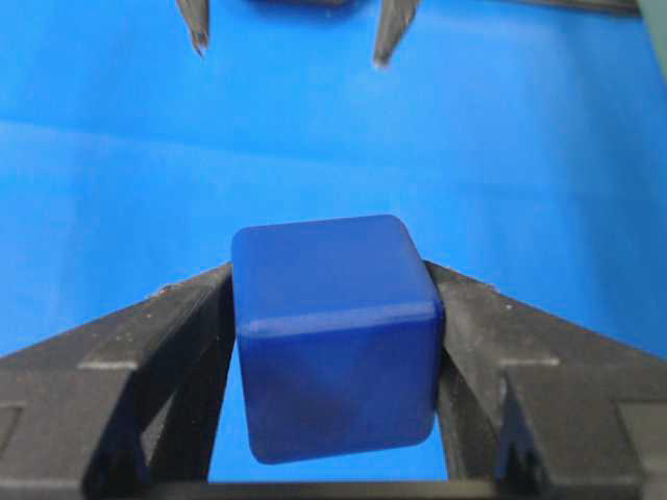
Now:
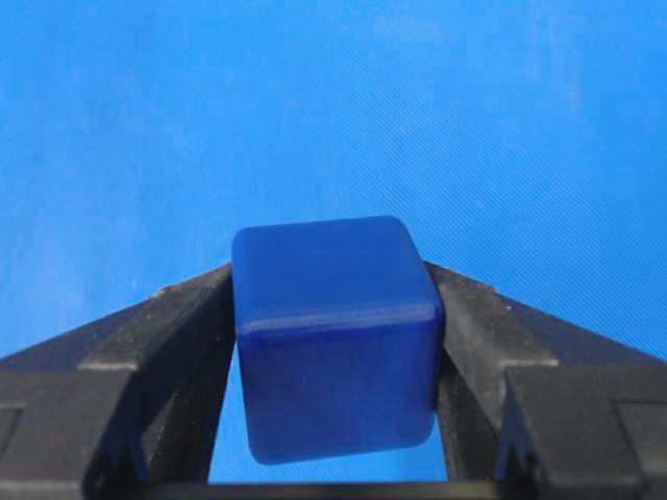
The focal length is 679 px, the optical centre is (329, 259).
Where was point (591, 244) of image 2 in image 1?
hidden
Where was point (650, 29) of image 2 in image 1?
[443, 228]
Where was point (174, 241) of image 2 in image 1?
hidden
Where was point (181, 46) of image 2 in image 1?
[189, 217]
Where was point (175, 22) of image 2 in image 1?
[186, 205]
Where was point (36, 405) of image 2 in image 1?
on the gripper
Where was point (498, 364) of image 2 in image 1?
on the gripper
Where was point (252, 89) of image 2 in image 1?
[227, 242]
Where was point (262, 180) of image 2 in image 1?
hidden
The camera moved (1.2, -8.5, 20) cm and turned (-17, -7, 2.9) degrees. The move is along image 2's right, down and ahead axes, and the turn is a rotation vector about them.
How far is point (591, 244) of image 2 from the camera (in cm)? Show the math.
Same point in image 1: hidden, so can't triangulate
Depth ≈ 25.0 cm
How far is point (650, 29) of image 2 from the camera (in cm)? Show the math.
Same point in image 1: (443, 228)
Lens distortion: small
With the camera's turn undone = (443, 228) rotated by (17, 7, -2.9) degrees = (534, 4)
Shift in x = 534 - 650 = -116 px
Pixels from centre = 534 - 329 = 205 px
Depth = (focal length · move right - pixels from centre · move ahead) / shift = (679 · 1.2 - 205 · 20) / (-116) = (814.8 - 4100) / (-116) = -3285.2 / (-116) = 28.3 cm
